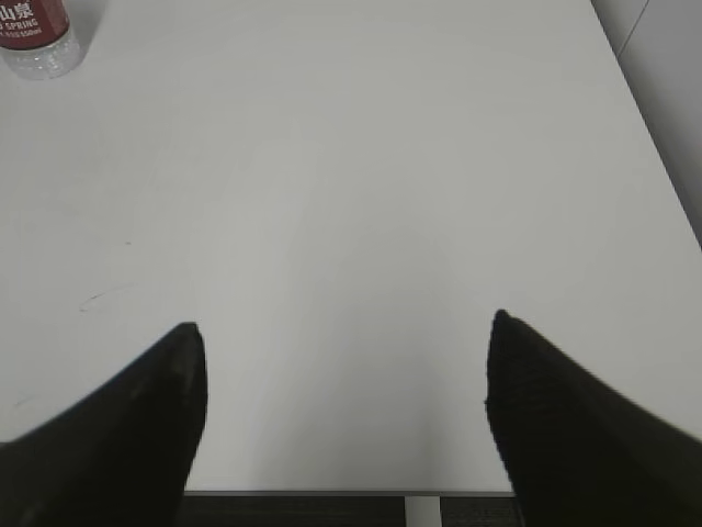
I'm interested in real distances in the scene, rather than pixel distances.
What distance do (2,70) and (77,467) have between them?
0.526 metres

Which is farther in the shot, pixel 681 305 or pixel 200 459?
pixel 681 305

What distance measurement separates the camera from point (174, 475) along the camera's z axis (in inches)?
3.96

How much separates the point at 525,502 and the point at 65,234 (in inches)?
14.71

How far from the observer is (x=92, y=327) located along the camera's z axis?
34.7 cm

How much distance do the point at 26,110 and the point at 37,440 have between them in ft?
1.517

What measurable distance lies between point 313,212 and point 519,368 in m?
0.318

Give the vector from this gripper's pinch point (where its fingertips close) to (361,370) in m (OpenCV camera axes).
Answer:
(0.006, 0.055, 0.220)

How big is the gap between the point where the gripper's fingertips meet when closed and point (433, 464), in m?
0.222

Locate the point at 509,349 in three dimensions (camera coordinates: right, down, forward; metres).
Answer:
(0.031, 0.021, 0.106)

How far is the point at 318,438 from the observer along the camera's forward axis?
1.039 ft

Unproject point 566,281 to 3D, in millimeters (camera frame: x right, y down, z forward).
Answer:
(153, 27, 388)

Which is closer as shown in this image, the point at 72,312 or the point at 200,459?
the point at 200,459

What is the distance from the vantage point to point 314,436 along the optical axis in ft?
1.041

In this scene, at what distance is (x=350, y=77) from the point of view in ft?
1.644

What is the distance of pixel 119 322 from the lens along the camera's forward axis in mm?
350

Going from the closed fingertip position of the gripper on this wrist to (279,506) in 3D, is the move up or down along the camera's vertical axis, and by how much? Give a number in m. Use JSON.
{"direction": "down", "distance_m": 0.119}

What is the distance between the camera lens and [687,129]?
19.56 inches

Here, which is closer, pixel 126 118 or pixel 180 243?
pixel 180 243

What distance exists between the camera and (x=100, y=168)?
42.2 centimetres

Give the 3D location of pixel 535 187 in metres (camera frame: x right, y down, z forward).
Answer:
(0.148, -0.046, 0.438)

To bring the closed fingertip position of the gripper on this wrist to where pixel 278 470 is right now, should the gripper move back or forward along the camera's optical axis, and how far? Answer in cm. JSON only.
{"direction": "forward", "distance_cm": 18.5}

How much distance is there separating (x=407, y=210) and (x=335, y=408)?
0.163 meters

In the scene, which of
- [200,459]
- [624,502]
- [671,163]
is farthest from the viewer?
[671,163]

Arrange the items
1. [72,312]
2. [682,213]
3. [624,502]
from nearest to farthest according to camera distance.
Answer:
1. [624,502]
2. [72,312]
3. [682,213]

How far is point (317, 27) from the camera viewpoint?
54.0 centimetres
